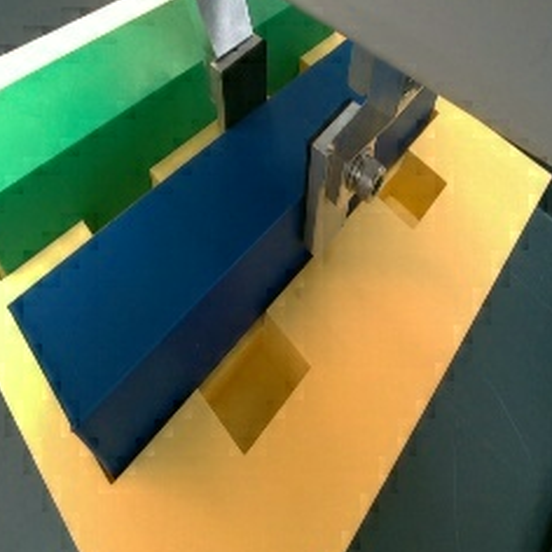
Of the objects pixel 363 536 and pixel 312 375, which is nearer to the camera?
pixel 312 375

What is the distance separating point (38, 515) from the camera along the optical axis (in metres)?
0.146

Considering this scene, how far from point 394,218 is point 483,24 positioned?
11.3cm

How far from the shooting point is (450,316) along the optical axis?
0.145 metres

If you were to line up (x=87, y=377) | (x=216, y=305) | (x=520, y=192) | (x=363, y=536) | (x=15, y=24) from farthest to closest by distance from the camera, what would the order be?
(x=15, y=24), (x=520, y=192), (x=363, y=536), (x=216, y=305), (x=87, y=377)

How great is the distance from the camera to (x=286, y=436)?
0.119 metres

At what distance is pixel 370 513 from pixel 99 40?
7.59 inches

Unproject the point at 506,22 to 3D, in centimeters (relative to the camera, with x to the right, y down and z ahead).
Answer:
(3.2, -2.7, 5.1)

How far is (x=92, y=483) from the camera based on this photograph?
0.107 metres

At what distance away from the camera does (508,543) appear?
0.165m

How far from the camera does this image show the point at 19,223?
4.85 inches

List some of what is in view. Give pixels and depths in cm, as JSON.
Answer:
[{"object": "board", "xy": [363, 370], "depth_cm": 13.2}, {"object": "green bar", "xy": [85, 122], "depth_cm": 12.9}]

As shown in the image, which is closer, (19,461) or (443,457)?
(19,461)

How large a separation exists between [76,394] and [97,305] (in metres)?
0.019

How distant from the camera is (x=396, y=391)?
0.130 meters

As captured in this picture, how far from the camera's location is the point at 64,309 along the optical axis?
97mm

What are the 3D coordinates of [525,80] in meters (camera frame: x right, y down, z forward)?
(0.036, -0.021, 0.053)

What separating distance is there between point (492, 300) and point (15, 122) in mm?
245
